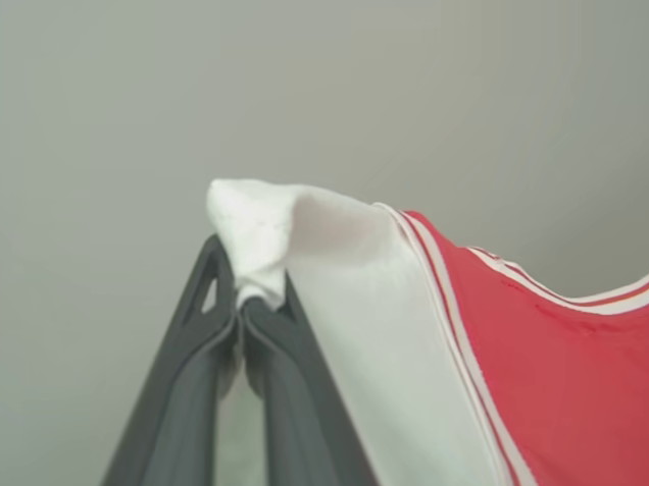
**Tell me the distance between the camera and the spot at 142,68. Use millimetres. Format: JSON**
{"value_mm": 308}

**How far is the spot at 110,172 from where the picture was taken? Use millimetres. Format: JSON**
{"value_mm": 322}

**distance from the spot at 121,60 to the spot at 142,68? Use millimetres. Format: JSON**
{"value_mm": 14}

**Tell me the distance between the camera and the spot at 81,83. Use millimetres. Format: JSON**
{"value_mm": 297}

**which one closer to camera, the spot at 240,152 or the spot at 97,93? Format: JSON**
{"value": "spot at 97,93"}

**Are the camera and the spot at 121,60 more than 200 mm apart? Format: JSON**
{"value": true}

